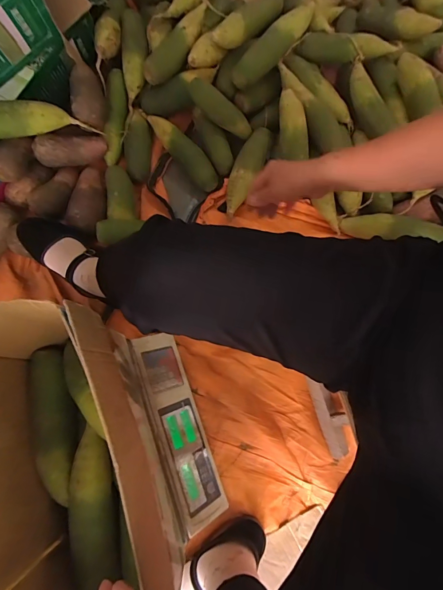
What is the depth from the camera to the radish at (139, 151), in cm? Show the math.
Opposite edges: (137, 109), (137, 182)
True size parallel to the image plane ≈ 16.3 cm
Apparent size = 182 − 109 = 73 px
Focal length ≈ 350 px
Depth = focal length × true size / apparent size = 350 × 16.3 / 73 = 78.2 cm
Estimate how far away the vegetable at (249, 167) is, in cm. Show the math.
Opposite edges: (268, 129), (226, 213)
True size parallel to the image plane ≈ 20.0 cm
Apparent size = √((268 − 226)² + (213 − 129)²) = 94 px
Depth = focal length × true size / apparent size = 350 × 20.0 / 94 = 74.5 cm
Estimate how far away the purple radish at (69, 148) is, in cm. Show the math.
Opposite edges: (32, 150), (106, 150)
True size parallel to the image plane ≈ 15.6 cm
Apparent size = 106 − 32 = 74 px
Depth = focal length × true size / apparent size = 350 × 15.6 / 74 = 73.8 cm
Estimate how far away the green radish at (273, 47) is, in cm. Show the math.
Opposite edges: (311, 5), (235, 85)
True size parallel to the image plane ≈ 23.3 cm
Apparent size = √((311 − 235)² + (85 − 5)²) = 110 px
Depth = focal length × true size / apparent size = 350 × 23.3 / 110 = 74.1 cm
